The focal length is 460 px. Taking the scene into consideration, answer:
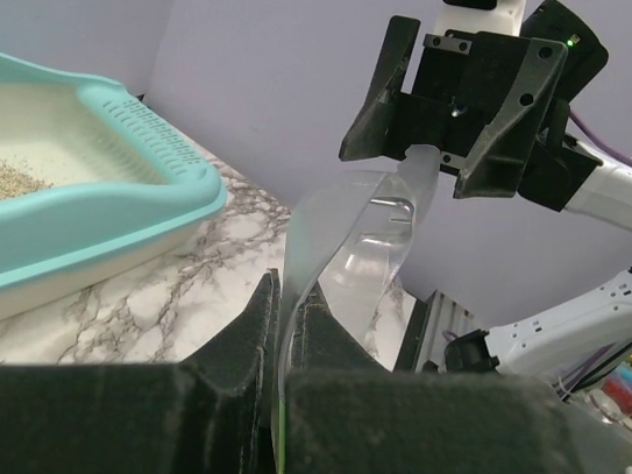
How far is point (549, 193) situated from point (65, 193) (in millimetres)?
440

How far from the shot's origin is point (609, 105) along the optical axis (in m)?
0.68

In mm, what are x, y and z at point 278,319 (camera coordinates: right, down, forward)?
(-9, 19, 106)

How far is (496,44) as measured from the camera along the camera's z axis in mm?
291

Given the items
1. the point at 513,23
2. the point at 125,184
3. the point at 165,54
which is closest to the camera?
the point at 513,23

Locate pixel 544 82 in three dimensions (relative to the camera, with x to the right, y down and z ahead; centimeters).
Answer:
(13.5, -9.2, 26.7)

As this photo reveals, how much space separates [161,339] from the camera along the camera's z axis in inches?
21.52

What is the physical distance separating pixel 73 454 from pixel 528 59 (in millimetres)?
309

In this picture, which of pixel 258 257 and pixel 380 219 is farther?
pixel 258 257

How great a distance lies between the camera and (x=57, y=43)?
27.32 inches

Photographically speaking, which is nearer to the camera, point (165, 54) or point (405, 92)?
point (405, 92)

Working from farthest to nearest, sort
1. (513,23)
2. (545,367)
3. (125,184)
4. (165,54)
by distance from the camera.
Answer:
1. (165,54)
2. (545,367)
3. (125,184)
4. (513,23)

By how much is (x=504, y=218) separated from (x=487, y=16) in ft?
1.85

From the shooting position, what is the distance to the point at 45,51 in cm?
68.4

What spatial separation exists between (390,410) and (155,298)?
1.960 ft

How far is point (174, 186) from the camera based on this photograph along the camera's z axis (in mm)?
567

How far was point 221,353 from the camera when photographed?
3.36 inches

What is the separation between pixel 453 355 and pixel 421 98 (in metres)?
0.40

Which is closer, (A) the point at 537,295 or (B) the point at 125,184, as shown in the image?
(B) the point at 125,184

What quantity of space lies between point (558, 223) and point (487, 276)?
6.38 inches

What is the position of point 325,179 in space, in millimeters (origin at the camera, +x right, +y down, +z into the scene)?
(18, -113, 907)

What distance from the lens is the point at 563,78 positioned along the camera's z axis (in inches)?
14.34

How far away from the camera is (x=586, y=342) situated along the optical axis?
0.53 m
